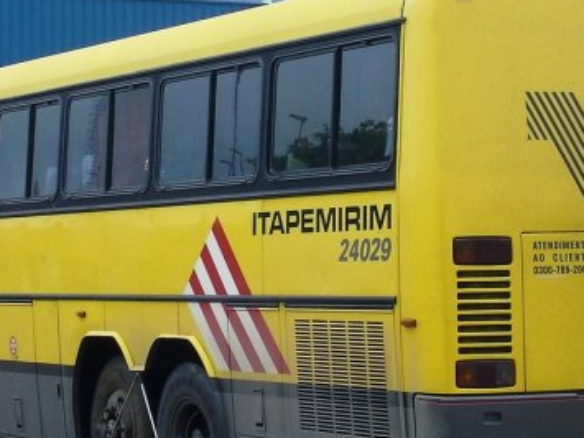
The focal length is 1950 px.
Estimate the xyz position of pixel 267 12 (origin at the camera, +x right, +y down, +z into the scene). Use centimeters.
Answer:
(-16, -130, 1228)

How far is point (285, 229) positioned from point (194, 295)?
1.20 meters

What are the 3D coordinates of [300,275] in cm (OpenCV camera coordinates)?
(5, 34, 1159)

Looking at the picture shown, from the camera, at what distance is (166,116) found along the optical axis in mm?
13258

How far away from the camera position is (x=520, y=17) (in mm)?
10800

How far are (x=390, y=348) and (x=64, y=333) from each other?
428cm

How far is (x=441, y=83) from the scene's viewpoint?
10547 mm

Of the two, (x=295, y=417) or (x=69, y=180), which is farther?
(x=69, y=180)

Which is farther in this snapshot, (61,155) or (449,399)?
(61,155)

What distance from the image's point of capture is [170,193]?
1310 centimetres

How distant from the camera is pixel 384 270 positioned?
10.8m

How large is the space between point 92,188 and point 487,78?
4.31 metres

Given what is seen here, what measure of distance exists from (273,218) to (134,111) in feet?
7.27

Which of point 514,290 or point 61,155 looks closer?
point 514,290

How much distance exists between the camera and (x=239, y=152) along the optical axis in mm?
12364

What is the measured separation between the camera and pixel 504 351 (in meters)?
10.5

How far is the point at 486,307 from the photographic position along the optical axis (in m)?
10.5

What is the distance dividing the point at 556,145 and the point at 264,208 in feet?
6.83

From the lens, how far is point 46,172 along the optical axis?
14.8 m

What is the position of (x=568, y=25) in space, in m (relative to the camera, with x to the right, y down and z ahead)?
(1.54, -1.08, 10.91)

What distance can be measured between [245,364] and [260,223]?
89cm
